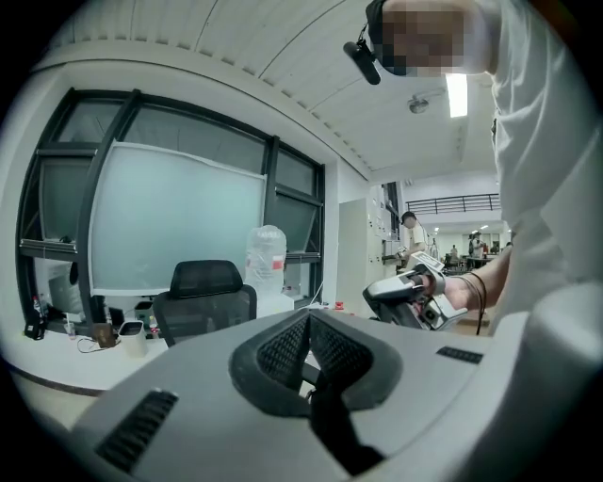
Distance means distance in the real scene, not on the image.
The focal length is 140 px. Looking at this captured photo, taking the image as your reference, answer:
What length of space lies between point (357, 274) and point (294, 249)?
903mm

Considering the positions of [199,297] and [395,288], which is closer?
[395,288]

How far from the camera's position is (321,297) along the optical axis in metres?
2.019

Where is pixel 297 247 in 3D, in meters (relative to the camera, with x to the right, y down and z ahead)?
(-0.109, 0.102, 2.019)

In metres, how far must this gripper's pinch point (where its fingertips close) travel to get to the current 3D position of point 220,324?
0.738

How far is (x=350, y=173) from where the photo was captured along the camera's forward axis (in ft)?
7.387

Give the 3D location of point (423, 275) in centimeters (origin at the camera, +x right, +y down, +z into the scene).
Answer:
(21.5, 6.5, 21.1)

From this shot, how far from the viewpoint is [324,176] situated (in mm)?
2167

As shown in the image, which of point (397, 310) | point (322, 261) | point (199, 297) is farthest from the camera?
point (322, 261)

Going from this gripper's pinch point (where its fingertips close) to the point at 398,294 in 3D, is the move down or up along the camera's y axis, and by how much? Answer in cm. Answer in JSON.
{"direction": "down", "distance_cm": 3.2}

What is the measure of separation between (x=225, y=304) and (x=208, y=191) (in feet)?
3.470

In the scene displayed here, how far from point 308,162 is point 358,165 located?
3.266 ft

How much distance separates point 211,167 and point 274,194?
0.712 metres

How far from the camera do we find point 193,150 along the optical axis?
1.067 metres

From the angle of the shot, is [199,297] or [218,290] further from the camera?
[218,290]

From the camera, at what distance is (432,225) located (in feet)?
18.863

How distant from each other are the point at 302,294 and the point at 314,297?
8.95 inches

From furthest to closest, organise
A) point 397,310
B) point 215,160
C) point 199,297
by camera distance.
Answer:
point 215,160 > point 199,297 > point 397,310

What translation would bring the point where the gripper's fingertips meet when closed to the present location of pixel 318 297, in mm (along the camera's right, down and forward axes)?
(203, 809, 1946)

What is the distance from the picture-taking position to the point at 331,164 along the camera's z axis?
2.095m

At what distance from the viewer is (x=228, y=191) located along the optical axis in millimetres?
1286

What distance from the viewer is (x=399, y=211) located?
6.011m

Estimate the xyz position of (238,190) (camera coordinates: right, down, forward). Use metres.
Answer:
(-0.687, -0.516, 1.362)

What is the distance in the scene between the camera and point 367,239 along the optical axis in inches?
63.48

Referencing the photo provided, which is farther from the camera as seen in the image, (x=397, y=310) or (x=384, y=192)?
(x=384, y=192)

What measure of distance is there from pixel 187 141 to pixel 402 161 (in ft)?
10.784

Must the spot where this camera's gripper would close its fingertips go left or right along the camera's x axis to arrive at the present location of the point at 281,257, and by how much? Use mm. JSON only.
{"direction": "left", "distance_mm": 163}
